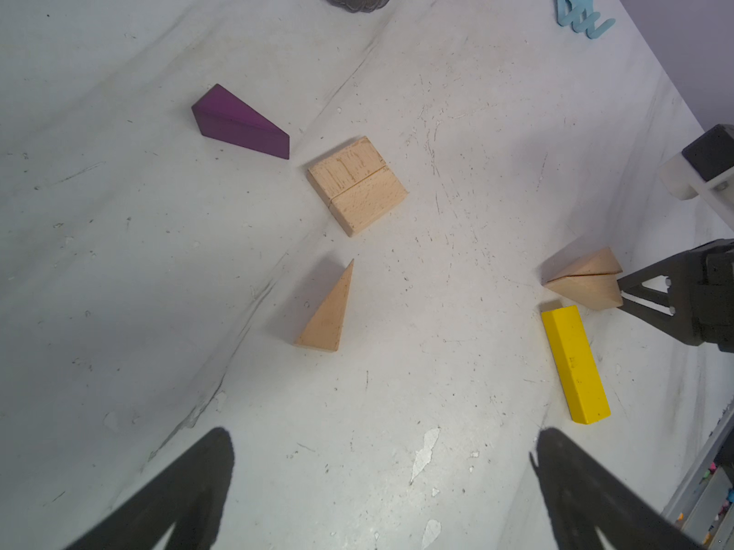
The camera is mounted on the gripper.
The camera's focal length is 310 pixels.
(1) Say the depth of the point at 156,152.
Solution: 22.2cm
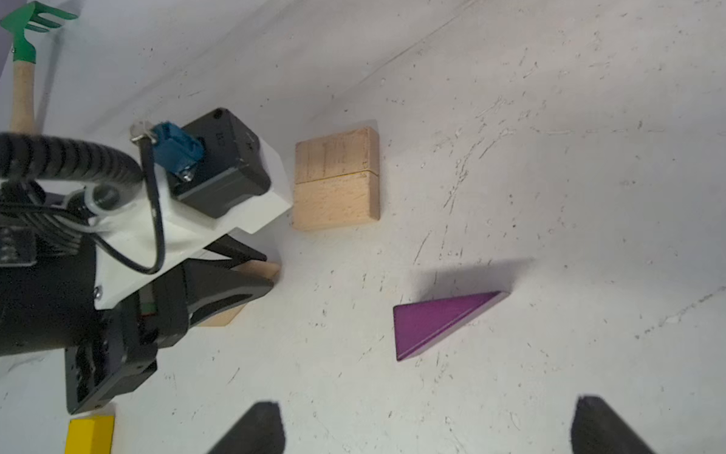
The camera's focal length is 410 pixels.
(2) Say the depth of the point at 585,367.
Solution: 19.9cm
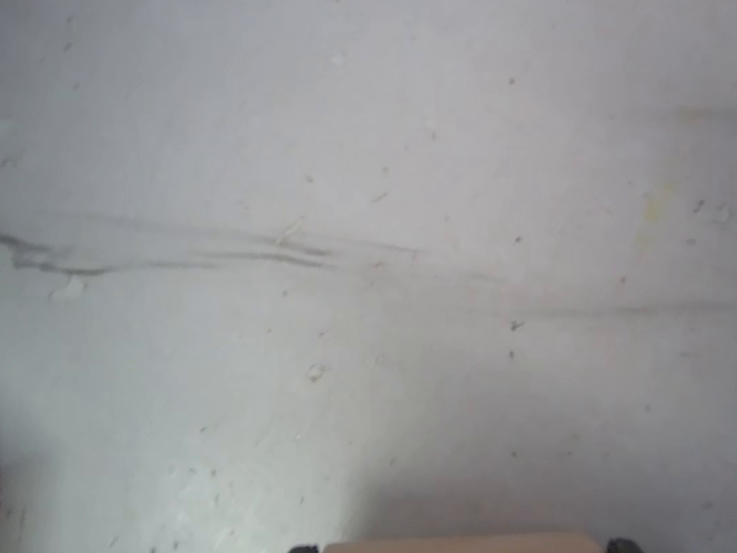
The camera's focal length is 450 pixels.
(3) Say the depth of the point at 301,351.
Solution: 12.3cm
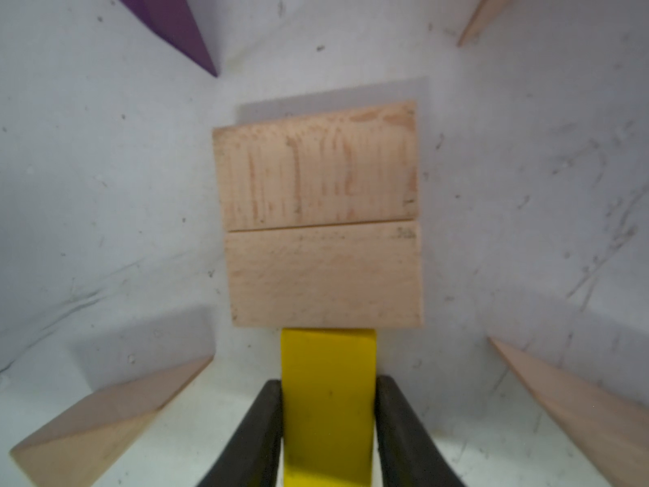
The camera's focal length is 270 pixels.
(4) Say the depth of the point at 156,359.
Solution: 11.5cm
